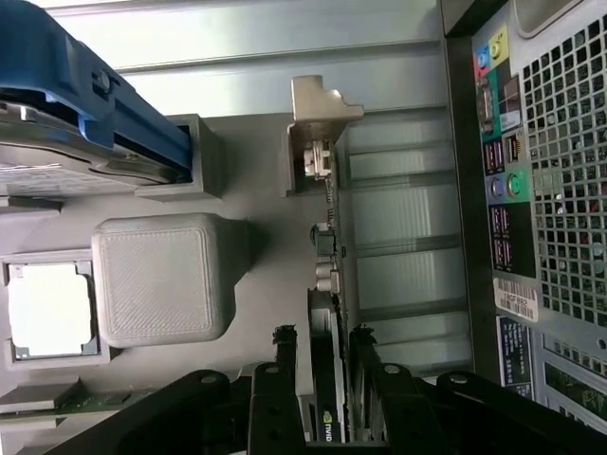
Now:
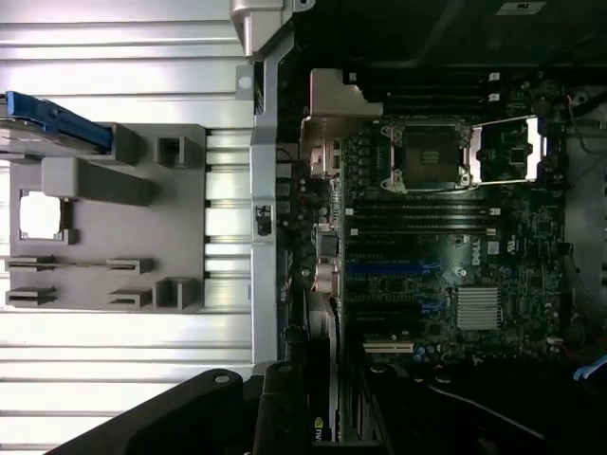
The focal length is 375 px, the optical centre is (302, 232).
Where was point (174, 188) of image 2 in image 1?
[295, 229]
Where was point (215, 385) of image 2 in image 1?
on the gripper
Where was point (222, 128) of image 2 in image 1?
[376, 111]
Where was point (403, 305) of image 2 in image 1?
out of view
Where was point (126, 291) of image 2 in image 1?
hidden
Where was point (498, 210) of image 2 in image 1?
out of view
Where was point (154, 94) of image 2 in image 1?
[239, 61]
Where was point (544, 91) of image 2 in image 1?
out of view
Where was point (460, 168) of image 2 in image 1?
out of view
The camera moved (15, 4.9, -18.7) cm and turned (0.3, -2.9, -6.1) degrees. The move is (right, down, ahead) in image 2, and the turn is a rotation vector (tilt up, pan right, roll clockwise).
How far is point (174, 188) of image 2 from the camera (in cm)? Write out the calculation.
Match in image 1: (295, 229)
Lens distortion: small
Corrected for the turn = (295, 229) rotated by (-0.3, 2.9, 6.1) degrees = (314, 231)
Disparity in x = 314 − 174 = 140 px
Pixels from centre = 314 − 302 = 12 px
Depth = (focal length × move right − pixels from centre × move ahead) / disparity = (375 × 15 − 12 × (-18.7)) / 140 = (5625 − (-224.4)) / 140 = 5849.4 / 140 = 41.8 cm
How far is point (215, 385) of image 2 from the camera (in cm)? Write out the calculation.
Match in image 1: it moves with the camera, so can't triangulate
Depth by eye ≈ 9.6 cm
